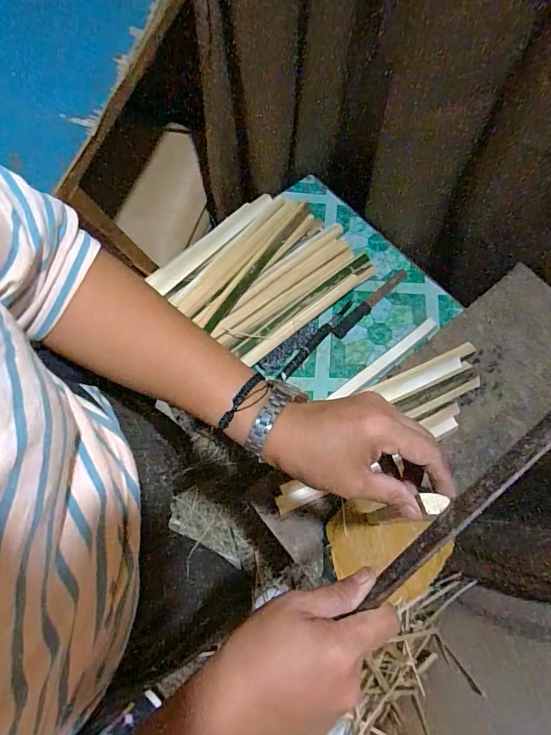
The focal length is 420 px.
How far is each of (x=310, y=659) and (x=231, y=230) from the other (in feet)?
1.97

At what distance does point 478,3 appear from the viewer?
0.48m

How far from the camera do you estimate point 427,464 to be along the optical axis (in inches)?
10.95

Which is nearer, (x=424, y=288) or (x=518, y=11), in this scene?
(x=518, y=11)

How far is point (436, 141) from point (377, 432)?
0.61m

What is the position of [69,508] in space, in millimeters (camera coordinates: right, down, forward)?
(-124, 85, 251)

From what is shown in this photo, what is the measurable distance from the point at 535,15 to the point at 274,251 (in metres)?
0.41

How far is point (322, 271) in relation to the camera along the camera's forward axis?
671 millimetres

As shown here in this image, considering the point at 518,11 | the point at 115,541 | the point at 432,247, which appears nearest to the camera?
the point at 115,541

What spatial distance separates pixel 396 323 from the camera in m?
0.70

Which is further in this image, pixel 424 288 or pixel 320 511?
pixel 424 288

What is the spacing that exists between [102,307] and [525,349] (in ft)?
2.08

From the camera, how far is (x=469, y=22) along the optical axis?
0.51 metres

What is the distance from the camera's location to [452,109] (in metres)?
0.62

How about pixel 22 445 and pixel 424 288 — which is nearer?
pixel 22 445

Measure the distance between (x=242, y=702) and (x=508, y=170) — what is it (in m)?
0.77

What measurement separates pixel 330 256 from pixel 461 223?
0.28 meters

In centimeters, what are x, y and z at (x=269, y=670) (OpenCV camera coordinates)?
(-0.3, 17.1, 23.6)

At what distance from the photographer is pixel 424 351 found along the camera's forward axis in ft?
2.21

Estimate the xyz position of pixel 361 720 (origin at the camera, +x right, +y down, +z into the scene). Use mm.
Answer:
(141, 576, 683)

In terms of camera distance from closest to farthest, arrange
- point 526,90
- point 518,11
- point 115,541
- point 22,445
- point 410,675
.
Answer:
point 22,445 < point 115,541 < point 518,11 < point 526,90 < point 410,675

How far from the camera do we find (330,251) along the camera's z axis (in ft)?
2.24

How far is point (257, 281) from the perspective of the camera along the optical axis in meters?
0.63
